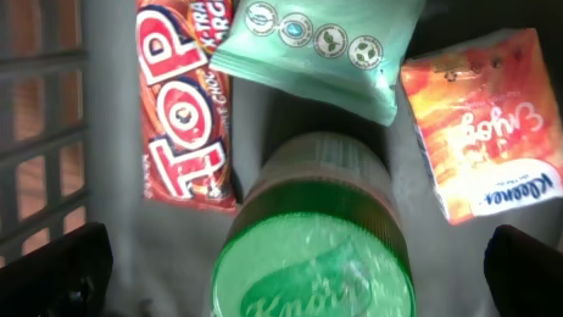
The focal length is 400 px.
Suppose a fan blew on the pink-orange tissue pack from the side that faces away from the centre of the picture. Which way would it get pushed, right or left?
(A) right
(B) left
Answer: (B)
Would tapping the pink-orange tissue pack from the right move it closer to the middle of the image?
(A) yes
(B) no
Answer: (A)
